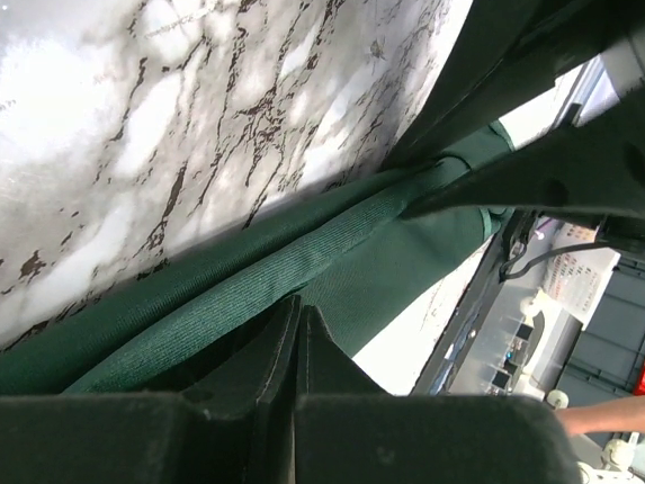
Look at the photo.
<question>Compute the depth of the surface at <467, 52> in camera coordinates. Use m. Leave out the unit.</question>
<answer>0.115</answer>
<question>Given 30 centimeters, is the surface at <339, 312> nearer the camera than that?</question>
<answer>yep</answer>
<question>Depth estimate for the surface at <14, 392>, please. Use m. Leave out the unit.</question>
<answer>0.081</answer>
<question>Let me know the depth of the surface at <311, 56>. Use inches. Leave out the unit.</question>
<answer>4.8</answer>
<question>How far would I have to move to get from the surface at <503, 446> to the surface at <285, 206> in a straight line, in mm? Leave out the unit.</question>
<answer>111</answer>
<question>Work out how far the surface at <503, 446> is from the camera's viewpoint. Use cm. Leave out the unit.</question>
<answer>3.0</answer>
